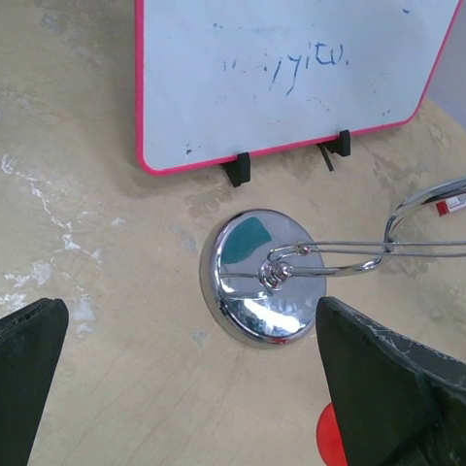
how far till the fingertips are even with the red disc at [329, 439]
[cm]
about 5.5 cm
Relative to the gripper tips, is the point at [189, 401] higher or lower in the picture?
lower
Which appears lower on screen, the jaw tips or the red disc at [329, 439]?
the red disc at [329, 439]
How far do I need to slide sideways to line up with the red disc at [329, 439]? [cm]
right 13.2 cm
